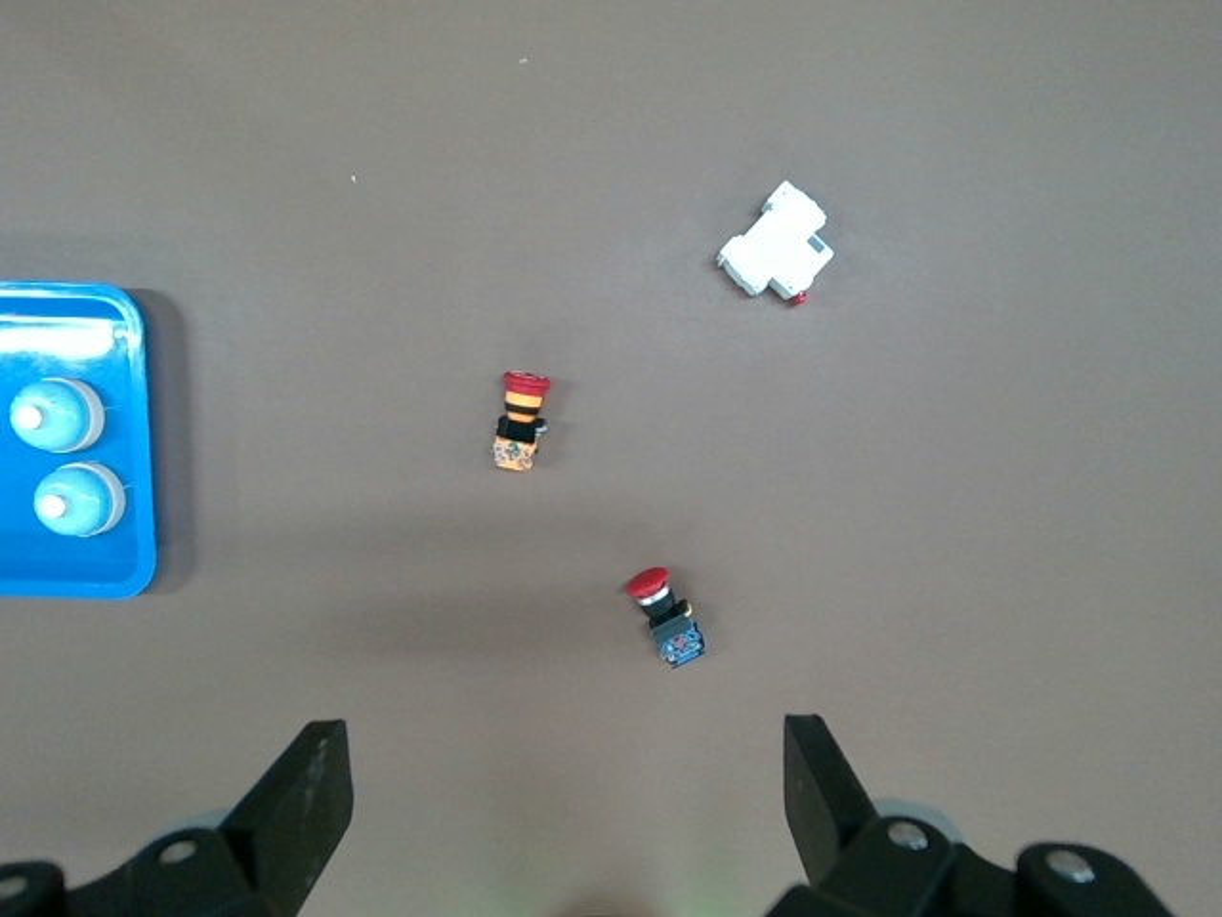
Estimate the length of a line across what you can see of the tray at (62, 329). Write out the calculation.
Real size ≈ 26.2 cm
Opposite edges: (78, 283), (78, 597)
Apparent size = 597 − 283 = 314 px
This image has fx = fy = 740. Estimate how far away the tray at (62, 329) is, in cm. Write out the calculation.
Distance from the camera = focal length × real size / apparent size = 740 × 26.2 / 314 = 61.7 cm
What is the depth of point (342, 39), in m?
0.59
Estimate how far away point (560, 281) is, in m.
0.61
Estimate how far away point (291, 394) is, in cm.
62.7
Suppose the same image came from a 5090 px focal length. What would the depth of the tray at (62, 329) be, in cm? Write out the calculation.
Distance from the camera = focal length × real size / apparent size = 5090 × 26.2 / 314 = 424.7 cm
